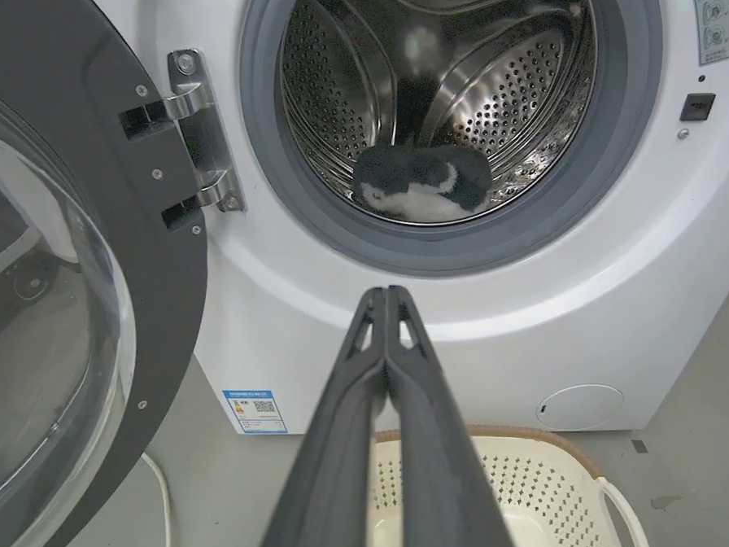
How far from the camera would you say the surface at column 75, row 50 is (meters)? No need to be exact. 0.24 meters
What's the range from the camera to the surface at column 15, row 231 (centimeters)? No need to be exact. 25 centimeters
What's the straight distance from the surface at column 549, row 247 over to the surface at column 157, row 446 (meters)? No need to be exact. 0.66 meters
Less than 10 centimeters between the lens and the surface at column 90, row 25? no
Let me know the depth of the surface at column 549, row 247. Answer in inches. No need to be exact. 16 inches
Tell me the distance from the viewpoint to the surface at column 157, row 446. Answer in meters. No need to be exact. 0.65 meters
